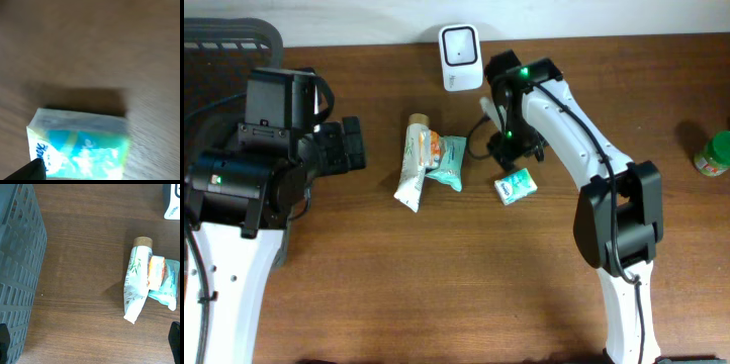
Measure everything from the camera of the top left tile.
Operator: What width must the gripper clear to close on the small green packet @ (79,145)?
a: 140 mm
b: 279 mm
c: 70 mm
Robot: c
